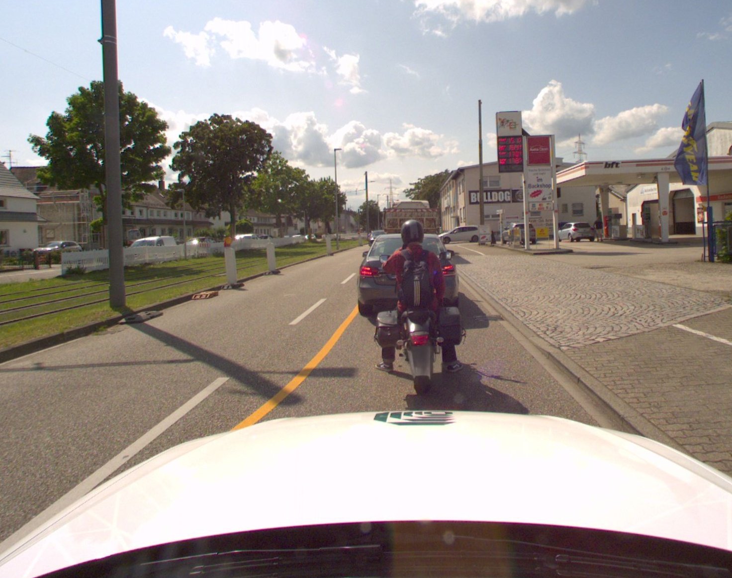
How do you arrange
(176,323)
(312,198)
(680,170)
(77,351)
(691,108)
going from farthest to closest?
1. (312,198)
2. (680,170)
3. (691,108)
4. (176,323)
5. (77,351)

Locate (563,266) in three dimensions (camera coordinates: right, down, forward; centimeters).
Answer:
(672, -77, 1584)

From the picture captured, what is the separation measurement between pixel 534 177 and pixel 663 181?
28.9ft

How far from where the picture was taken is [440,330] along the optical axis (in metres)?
4.55

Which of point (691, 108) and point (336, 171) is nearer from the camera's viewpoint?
point (691, 108)

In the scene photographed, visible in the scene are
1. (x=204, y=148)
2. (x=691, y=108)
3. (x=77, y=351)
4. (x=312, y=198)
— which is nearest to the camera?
(x=77, y=351)

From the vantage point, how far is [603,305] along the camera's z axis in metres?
8.39

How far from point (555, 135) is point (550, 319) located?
19.8 m

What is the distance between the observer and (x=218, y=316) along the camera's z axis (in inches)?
389

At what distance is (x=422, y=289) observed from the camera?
15.4ft

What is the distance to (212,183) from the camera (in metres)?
38.6

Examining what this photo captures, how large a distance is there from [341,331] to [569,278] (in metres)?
7.60

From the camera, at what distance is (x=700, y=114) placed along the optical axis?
14.7 m

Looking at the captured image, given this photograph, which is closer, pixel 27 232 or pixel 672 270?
pixel 672 270

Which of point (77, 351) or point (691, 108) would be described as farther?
point (691, 108)

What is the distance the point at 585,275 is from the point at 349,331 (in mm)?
8040

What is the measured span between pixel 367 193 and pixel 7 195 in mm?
40874

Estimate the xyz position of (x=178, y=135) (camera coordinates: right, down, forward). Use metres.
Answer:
(-15.76, -12.96, 41.16)

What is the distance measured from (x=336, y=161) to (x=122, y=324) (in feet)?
111

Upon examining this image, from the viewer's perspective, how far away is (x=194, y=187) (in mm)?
41324

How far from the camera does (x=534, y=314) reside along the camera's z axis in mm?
8142

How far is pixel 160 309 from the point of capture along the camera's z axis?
37.2 feet

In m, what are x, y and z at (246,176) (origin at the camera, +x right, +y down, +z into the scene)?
(-11.00, -10.49, 45.09)
